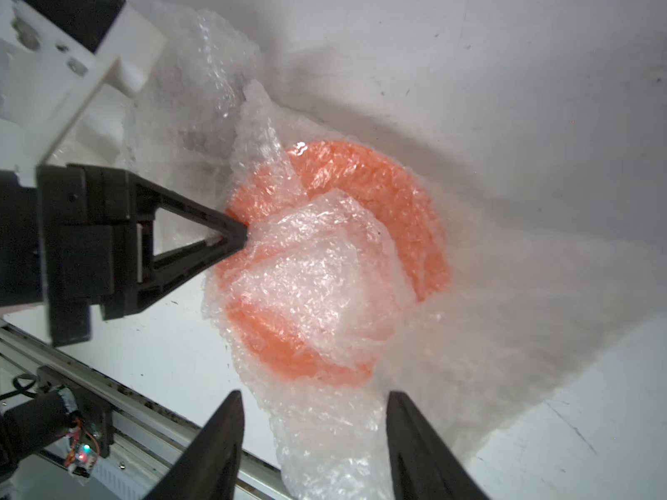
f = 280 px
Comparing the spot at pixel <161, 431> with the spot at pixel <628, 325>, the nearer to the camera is the spot at pixel <628, 325>.
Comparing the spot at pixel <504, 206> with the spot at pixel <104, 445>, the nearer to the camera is the spot at pixel <504, 206>.
